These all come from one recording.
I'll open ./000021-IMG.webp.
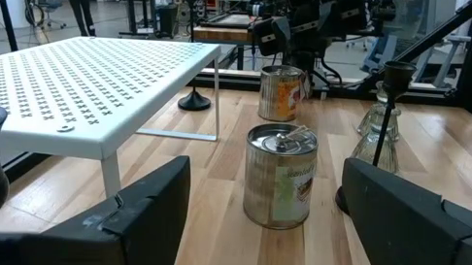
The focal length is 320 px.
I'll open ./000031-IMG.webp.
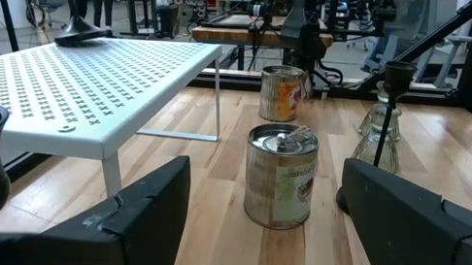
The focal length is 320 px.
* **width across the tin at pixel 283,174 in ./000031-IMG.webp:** 70 millimetres.
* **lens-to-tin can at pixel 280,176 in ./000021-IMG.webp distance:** 306 millimetres.
